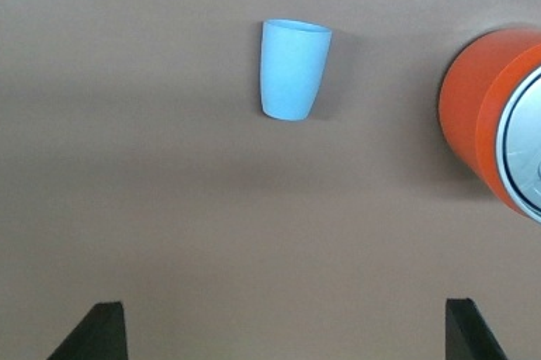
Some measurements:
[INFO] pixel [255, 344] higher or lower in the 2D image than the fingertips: lower
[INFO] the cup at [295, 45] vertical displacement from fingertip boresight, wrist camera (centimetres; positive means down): -8.0
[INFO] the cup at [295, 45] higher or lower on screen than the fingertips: higher
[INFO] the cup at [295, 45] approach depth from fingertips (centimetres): 42.9
